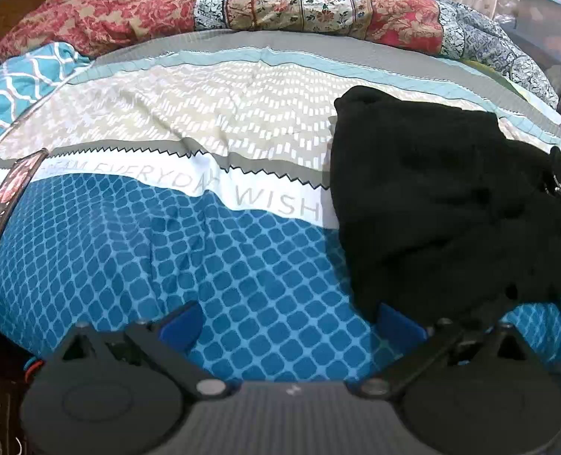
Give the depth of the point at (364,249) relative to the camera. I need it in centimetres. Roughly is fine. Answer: 15 cm
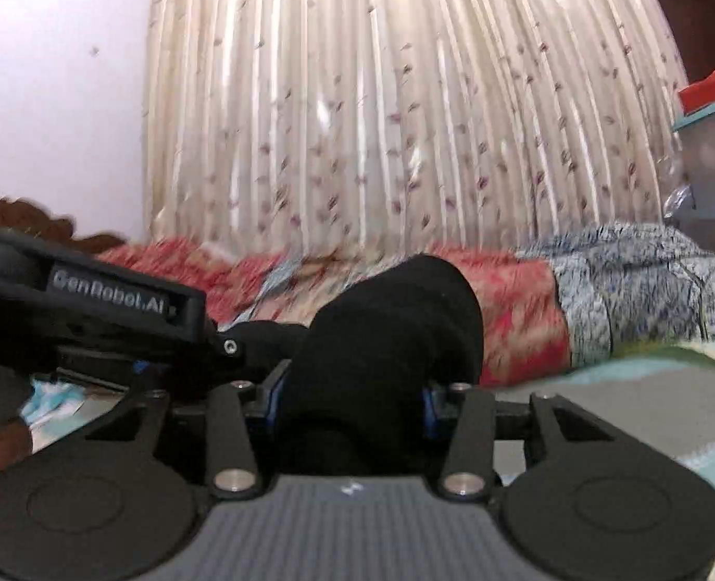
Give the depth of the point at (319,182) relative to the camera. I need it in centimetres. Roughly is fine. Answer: 133 cm
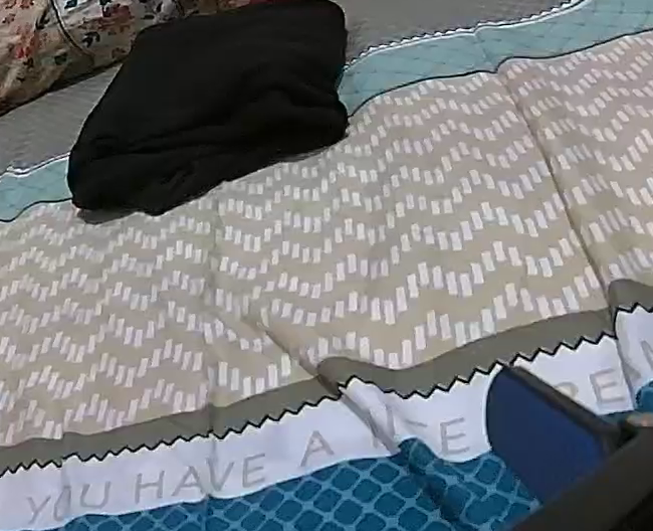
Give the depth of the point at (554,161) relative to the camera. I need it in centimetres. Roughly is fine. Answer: 42 cm
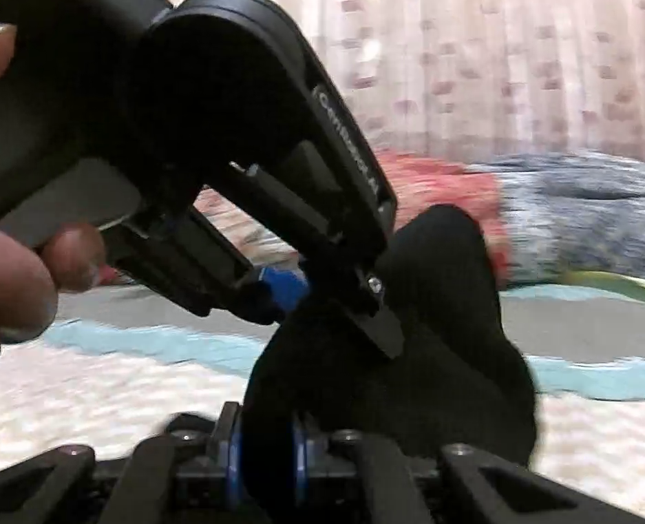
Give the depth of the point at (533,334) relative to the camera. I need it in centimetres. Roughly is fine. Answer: 61 cm
